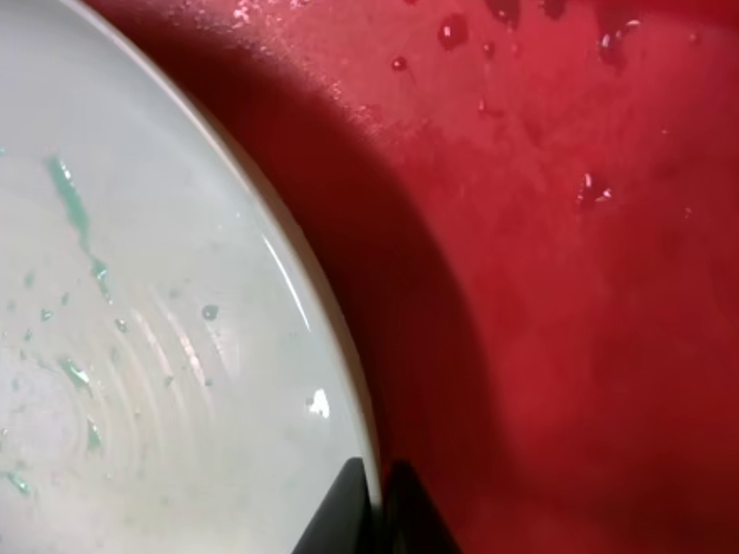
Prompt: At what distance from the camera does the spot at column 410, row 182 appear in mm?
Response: Around 91 millimeters

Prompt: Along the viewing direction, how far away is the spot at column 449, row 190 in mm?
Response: Around 90 millimeters

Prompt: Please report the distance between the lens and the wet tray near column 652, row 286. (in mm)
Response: Around 83 millimeters

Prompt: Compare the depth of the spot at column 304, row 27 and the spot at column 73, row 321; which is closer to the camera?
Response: The spot at column 304, row 27

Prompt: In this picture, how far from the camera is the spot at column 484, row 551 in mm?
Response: Around 104 millimeters

